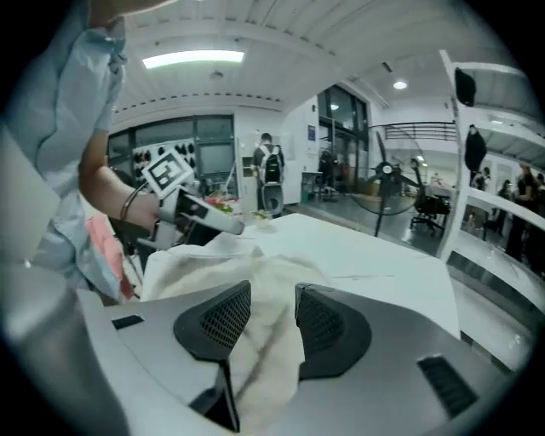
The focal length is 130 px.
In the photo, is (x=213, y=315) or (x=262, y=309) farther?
(x=262, y=309)

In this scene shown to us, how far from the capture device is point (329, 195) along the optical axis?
3733 millimetres

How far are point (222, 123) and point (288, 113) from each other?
5.477 feet

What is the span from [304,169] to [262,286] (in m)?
3.609

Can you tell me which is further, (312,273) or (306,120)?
(306,120)

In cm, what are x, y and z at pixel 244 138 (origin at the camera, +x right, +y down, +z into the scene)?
(-58.3, -166.6, 231.8)

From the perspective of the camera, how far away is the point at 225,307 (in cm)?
6.8

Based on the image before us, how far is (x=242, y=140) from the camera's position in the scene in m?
2.316

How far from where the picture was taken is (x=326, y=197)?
3.650 meters

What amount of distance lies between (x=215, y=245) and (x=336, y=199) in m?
3.903

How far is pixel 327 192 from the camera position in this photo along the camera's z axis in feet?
12.670

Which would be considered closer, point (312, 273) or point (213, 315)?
point (213, 315)

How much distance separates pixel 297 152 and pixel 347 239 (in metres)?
3.361

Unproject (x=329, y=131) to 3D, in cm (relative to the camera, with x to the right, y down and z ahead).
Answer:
(195.2, -313.3, 379.7)

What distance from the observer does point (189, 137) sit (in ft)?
7.972

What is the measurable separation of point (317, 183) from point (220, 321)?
4029 millimetres

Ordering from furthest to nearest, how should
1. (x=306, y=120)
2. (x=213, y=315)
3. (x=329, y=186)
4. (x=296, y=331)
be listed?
(x=329, y=186) → (x=306, y=120) → (x=296, y=331) → (x=213, y=315)

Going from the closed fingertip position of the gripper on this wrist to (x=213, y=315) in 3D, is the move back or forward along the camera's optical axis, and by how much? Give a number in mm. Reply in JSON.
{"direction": "back", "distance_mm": 49}

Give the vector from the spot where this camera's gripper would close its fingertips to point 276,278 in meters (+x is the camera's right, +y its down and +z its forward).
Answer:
(0.013, 0.075, 0.161)

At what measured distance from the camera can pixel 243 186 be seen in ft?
8.548

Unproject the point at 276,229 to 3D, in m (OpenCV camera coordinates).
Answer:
(0.011, 0.037, 0.520)

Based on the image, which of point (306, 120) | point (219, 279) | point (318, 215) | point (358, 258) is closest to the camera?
point (219, 279)

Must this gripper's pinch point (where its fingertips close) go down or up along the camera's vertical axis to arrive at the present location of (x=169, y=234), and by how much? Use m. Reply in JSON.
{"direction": "up", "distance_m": 0.030}

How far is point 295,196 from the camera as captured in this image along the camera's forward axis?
3.031 m

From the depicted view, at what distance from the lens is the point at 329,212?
8.352 ft

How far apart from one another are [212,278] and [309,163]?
3792 mm

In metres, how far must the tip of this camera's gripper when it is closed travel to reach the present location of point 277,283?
0.168
